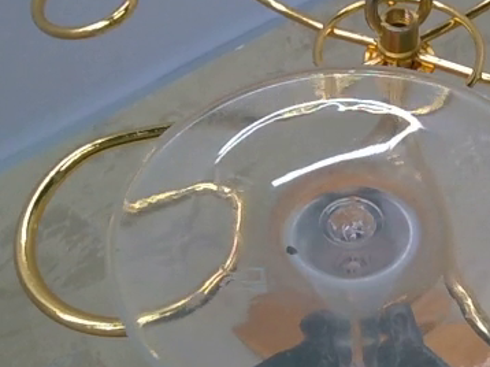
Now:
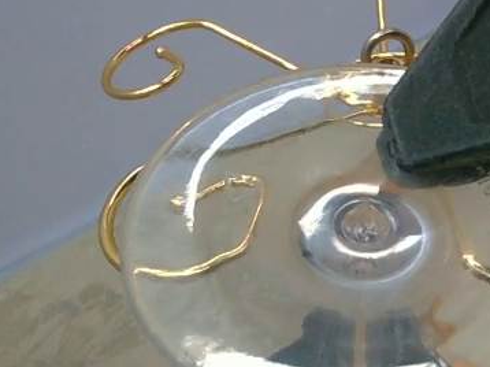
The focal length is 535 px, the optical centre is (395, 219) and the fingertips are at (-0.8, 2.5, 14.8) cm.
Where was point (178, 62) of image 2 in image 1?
out of view
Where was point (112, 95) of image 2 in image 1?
[48, 32]
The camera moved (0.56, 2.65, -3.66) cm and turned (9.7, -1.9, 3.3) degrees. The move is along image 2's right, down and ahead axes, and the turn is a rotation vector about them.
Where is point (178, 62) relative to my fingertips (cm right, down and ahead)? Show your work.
Match in image 1: out of view, so can't triangulate
Depth: about 22.9 cm
Right of the camera = (x - centre x) * depth / focal length = (178 - 395) * 22.9 / 535 = -9.3 cm
Down from the camera = (y - centre y) * depth / focal length = (62 - 219) * 22.9 / 535 = -6.7 cm
Offset = (right, down, depth) - fingertips = (-9.3, -6.7, 22.9) - (-0.8, 2.5, 14.8) = (-8.5, -9.2, 8.1) cm
Between the fingers? no
